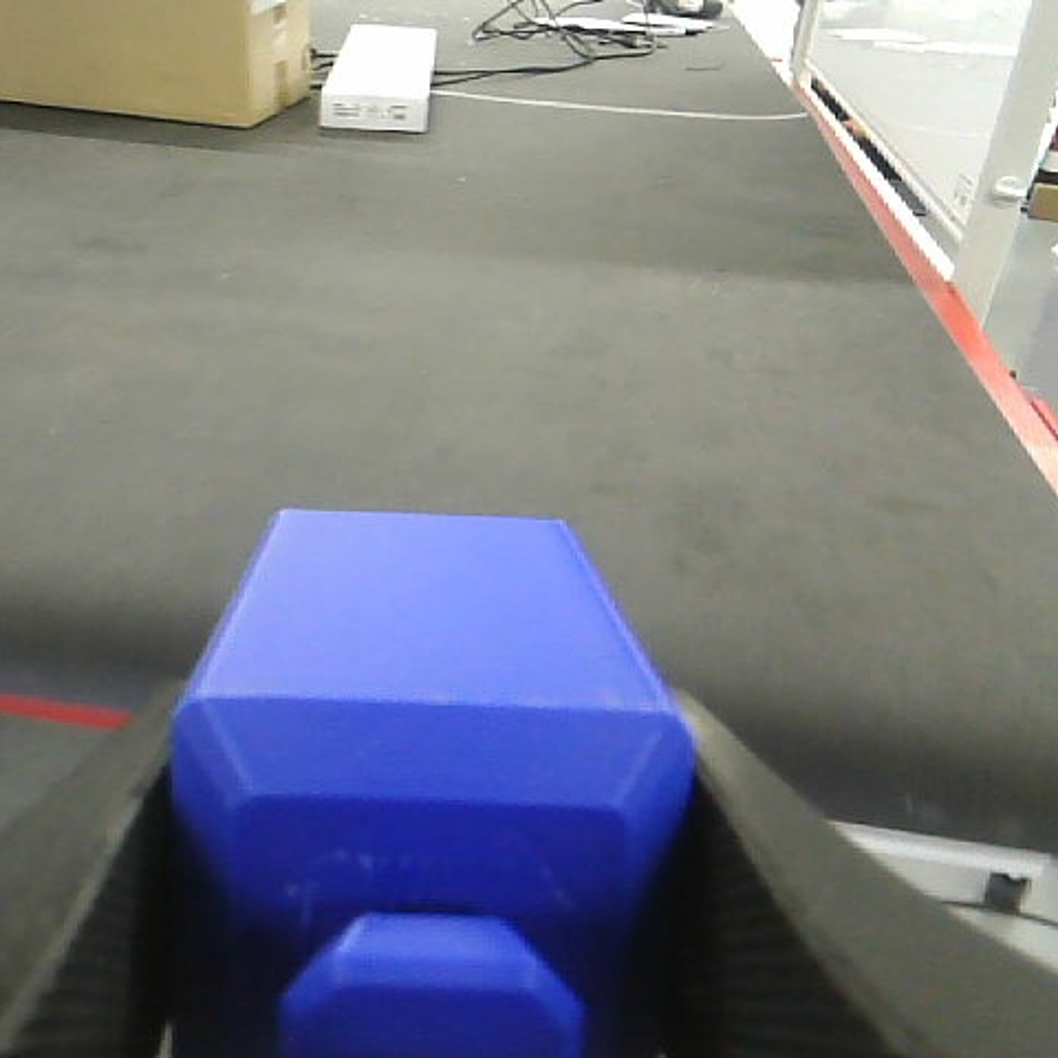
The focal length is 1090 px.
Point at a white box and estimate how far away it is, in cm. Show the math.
Location: (378, 82)
Opposite edges: (331, 74), (430, 81)
Apparent size = sqrt((430 - 331)^2 + (81 - 74)^2) = 99 px
Real size: about 13.7 cm
Distance = focal length * real size / apparent size = 1090 * 13.7 / 99 = 150.8 cm
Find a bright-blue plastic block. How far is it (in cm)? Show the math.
Location: (408, 986)
Opposite edges: (292, 986), (563, 986)
Apparent size = 563 - 292 = 271 px
Real size: about 2.0 cm
Distance = focal length * real size / apparent size = 1090 * 2.0 / 271 = 8.0 cm
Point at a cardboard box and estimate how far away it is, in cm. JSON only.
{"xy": [188, 60], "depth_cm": 136.3}
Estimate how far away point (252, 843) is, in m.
0.087
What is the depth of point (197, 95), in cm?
138.4
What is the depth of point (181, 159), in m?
1.254
